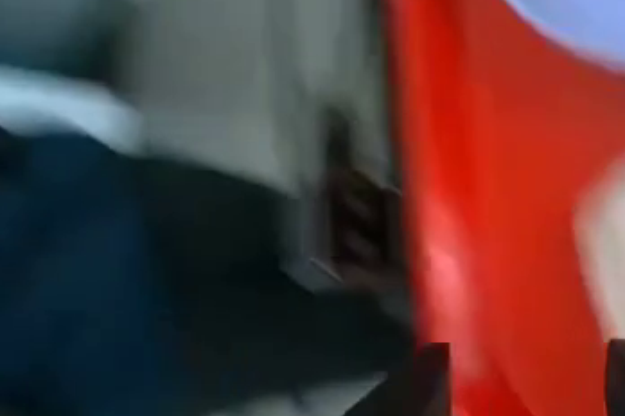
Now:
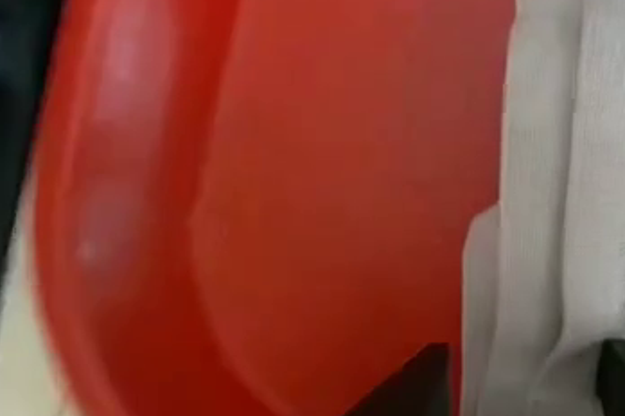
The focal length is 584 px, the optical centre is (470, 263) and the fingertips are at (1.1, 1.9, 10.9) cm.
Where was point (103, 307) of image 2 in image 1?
[477, 410]
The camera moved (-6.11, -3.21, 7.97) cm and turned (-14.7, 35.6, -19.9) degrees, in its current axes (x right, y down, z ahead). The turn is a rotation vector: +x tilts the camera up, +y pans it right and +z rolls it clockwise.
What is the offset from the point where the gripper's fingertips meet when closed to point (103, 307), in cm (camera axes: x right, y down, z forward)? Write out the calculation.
Same point in image 1: (477, 410)
Lens distortion: small
With the camera's turn undone = (477, 410) rotated by (14.7, -35.6, 19.9) degrees = (38, 190)
Disparity in y = 190 - 307 = -117 px
Pixels from centre = 190 - 263 = -73 px
Depth = (focal length * move down - pixels from centre * move ahead) / disparity = (584 * (-3.21) - (-73) * 7.97) / (-117) = (-1874.64 - (-581.81)) / (-117) = -1292.83 / (-117) = 11.0 cm
Right of the camera = (x - centre x) * depth / focal length = (103 - 470) * 11.0 / 584 = -6.9 cm
Down from the camera = (y - centre y) * depth / focal length = (307 - 263) * 11.0 / 584 = 0.8 cm
From the fingertips = (right, down, depth) - fingertips = (-6.9, 0.8, 11.0) - (1.1, 1.9, 10.9) = (-8.0, -1.1, 0.1) cm
Between the fingers? no
